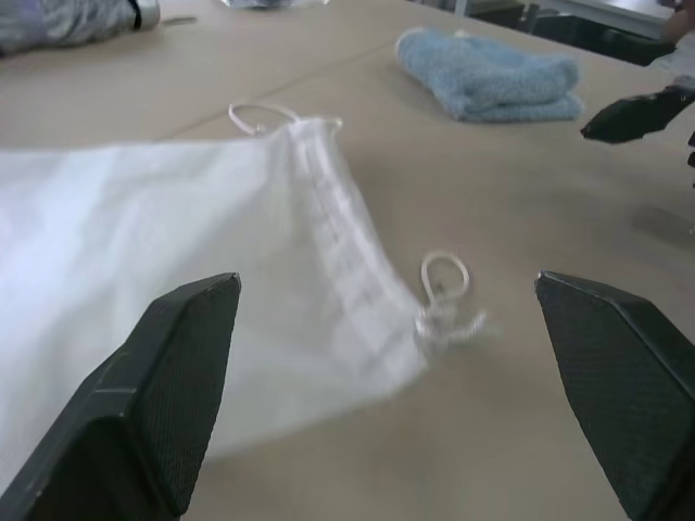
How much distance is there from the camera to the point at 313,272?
0.198 meters

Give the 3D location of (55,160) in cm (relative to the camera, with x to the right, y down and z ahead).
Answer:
(-16.1, -5.4, 23.5)

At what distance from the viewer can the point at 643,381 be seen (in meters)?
0.066

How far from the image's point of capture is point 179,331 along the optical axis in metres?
0.069

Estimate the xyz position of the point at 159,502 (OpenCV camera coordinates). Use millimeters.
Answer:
(-28, 35, 62)

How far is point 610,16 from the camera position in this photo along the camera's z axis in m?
1.017

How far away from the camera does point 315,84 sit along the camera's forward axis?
375 millimetres

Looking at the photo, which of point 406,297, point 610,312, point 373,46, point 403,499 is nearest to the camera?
point 610,312

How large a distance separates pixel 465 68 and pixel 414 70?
52 millimetres

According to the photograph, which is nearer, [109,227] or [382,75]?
[109,227]

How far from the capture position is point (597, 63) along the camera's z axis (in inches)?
20.93

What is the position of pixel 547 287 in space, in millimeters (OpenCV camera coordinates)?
(45, 6, 99)

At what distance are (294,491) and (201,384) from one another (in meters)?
0.068

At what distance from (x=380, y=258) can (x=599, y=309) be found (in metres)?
0.136

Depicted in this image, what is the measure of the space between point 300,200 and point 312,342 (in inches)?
3.77

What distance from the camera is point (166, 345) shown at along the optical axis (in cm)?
6.5

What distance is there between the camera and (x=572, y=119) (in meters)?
0.387

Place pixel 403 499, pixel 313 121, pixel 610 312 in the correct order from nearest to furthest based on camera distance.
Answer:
pixel 610 312, pixel 403 499, pixel 313 121

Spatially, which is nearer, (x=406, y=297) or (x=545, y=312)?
(x=545, y=312)

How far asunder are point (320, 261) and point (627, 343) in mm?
147

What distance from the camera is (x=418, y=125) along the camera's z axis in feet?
1.108

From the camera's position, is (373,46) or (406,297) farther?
(373,46)
